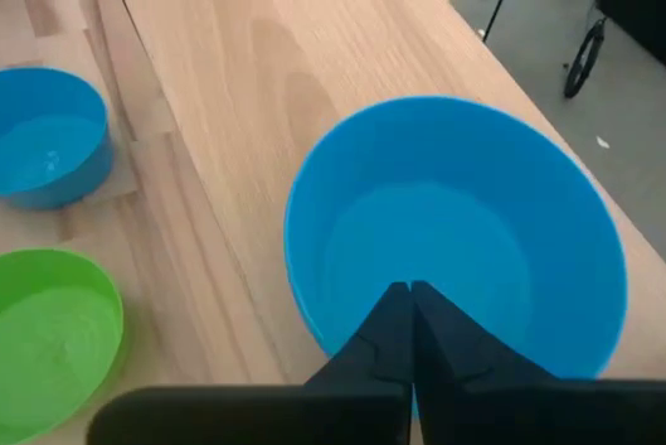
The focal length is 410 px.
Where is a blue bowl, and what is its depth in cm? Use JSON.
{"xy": [442, 199], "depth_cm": 18.9}
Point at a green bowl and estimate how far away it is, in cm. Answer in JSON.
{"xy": [44, 300], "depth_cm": 28.5}
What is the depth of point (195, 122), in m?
0.202
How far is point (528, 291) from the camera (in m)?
0.173
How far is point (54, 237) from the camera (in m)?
0.313
